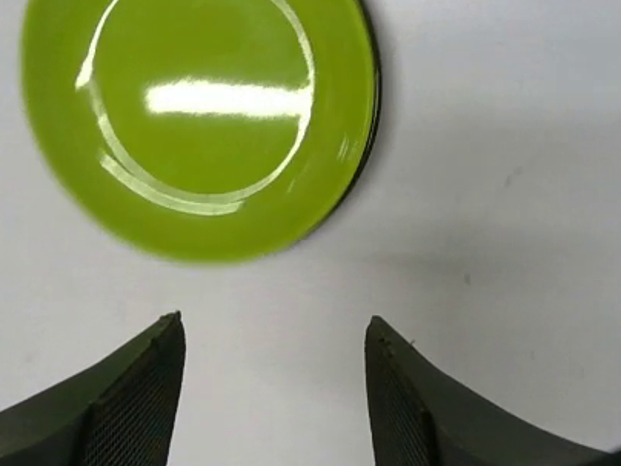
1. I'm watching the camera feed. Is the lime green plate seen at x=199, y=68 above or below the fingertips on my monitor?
above
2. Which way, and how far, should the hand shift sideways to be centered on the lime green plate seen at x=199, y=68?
0.038 m to the left
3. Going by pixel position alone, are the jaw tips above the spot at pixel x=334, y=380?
yes
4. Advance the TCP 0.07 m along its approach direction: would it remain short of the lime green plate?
yes
